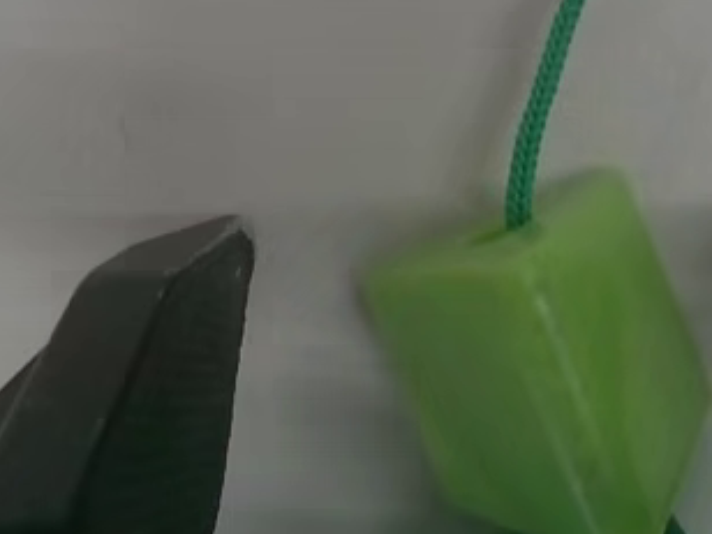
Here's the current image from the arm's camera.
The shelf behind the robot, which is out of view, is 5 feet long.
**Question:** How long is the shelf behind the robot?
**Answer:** The shelf behind the robot is 5 feet long.

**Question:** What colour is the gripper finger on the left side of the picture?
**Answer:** The gripper finger is black or very dark grey.

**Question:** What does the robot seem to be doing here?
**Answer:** The gripper seems to be approaching a block on a string, perhaps to pick it up.

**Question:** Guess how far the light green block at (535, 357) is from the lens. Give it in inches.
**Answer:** 3.1 inches.

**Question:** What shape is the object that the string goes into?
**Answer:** A chunky block with flat sides

